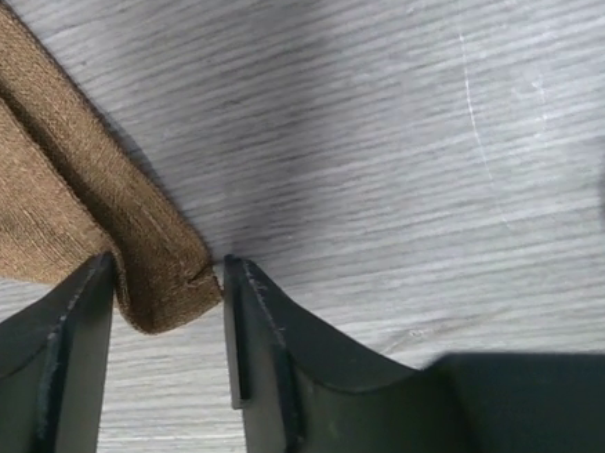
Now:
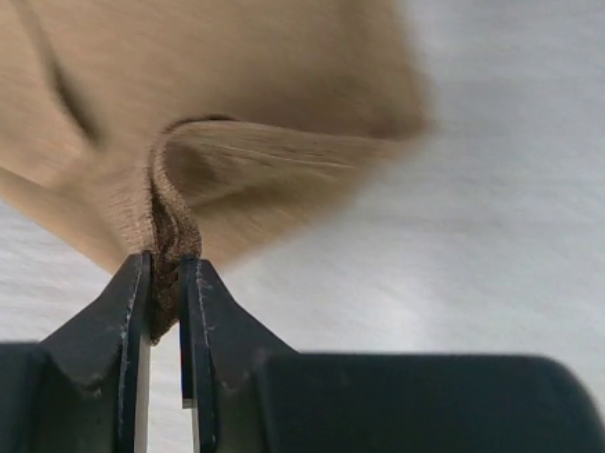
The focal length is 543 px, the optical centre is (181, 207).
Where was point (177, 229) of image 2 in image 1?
moved
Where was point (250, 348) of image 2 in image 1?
on the gripper
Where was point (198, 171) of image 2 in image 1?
moved
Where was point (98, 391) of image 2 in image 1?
on the gripper
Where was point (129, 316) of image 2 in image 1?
on the gripper
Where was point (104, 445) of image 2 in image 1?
on the gripper
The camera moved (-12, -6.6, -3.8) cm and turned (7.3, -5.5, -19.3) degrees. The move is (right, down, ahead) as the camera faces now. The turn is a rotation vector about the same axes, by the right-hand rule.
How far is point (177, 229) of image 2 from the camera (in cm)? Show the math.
Same point in image 1: it moved, so can't triangulate
Depth ≈ 17.0 cm
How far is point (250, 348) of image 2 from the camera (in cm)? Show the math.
Same point in image 1: it moves with the camera, so can't triangulate
Depth ≈ 8.3 cm
